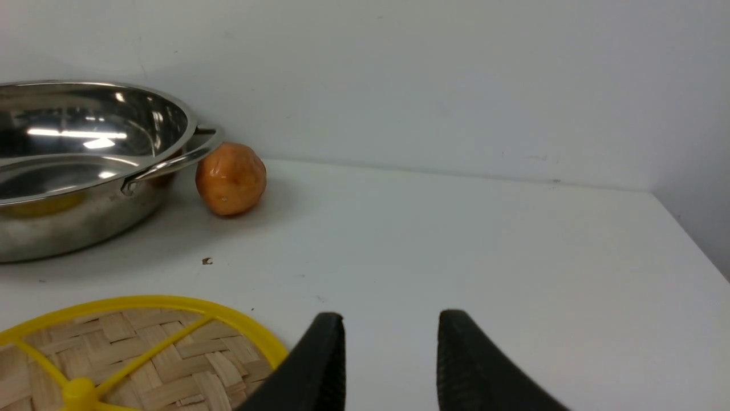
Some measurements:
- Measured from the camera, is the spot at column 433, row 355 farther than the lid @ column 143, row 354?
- Yes.
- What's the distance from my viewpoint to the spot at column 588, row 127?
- 56.7 centimetres.
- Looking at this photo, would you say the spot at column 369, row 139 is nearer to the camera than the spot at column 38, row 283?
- No.
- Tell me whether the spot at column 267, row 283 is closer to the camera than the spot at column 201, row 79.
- Yes.
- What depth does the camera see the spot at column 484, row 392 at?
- 8.2 centimetres.
